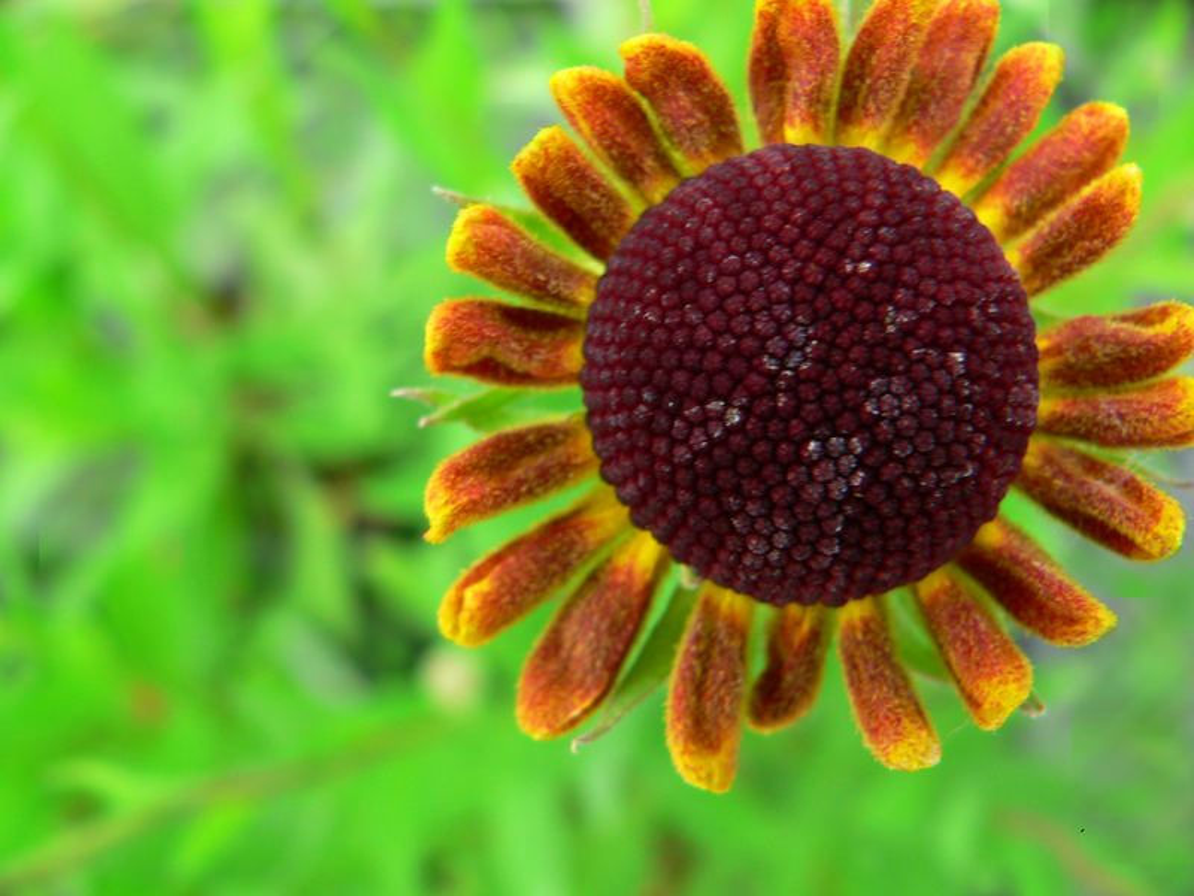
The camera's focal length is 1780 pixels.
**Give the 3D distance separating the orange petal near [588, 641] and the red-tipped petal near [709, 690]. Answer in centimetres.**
0.5

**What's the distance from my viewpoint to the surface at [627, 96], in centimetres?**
7.3

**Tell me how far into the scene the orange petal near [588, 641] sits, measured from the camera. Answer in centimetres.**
7.3

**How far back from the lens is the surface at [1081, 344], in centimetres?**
7.2

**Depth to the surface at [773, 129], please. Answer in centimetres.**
7.5

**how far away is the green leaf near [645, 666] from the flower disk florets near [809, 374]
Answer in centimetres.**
1.6

